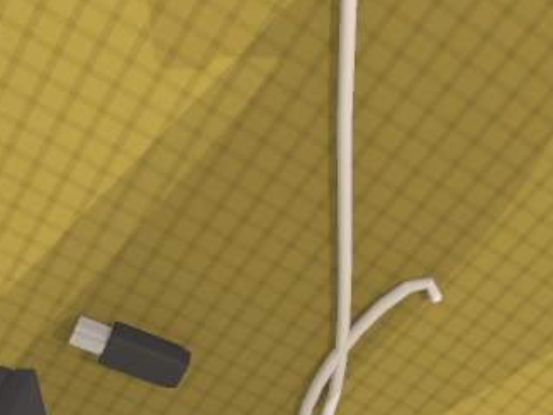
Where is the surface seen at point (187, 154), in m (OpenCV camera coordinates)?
(-0.035, -0.021, 0.305)

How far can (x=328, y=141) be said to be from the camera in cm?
29.9

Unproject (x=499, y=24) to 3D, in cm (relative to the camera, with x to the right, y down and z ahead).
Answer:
(8.2, -6.7, 27.3)

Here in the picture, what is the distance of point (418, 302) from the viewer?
1.095 ft

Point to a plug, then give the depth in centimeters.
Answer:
(133, 351), 33.7 centimeters

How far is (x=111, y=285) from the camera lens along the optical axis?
1.103 feet

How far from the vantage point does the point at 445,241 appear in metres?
0.32

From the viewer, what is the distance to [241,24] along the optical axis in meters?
0.28

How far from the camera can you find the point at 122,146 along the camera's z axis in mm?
304

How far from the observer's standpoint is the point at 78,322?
0.34m

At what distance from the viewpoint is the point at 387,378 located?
356 mm
